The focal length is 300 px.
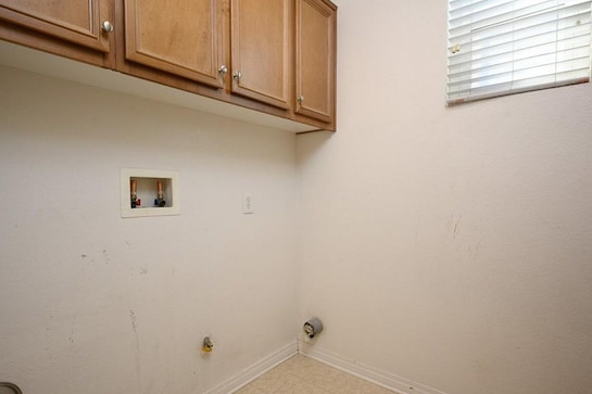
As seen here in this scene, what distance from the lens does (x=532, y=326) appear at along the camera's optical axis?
1.27 meters

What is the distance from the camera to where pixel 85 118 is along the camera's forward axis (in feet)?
3.87

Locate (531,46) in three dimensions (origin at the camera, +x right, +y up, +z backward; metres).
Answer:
(1.01, 0.64, -1.28)

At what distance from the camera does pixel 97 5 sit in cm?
92

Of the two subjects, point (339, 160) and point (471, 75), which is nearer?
point (471, 75)

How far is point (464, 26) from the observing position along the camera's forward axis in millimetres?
1445

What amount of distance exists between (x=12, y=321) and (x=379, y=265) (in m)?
1.59

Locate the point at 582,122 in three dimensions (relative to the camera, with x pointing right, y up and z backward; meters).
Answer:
(1.14, 0.30, -1.17)

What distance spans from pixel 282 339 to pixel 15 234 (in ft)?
5.06

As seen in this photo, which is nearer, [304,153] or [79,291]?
[79,291]

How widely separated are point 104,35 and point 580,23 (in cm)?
174

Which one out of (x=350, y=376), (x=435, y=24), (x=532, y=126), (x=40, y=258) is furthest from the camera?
(x=350, y=376)

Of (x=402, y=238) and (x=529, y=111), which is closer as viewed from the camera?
(x=529, y=111)

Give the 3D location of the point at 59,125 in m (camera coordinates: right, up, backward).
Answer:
(-0.85, 0.25, -1.12)

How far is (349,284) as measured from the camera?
1.85 meters

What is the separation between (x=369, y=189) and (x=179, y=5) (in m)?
1.23

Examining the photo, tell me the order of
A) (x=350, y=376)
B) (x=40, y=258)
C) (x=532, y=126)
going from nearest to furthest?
(x=40, y=258)
(x=532, y=126)
(x=350, y=376)

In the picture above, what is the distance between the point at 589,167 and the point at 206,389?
6.63 ft

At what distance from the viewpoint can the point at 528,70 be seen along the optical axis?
4.22ft

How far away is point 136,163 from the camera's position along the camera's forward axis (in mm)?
1317

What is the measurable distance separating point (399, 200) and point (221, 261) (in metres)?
1.03

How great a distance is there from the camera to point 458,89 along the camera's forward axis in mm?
1455

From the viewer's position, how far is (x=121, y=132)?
1273 millimetres
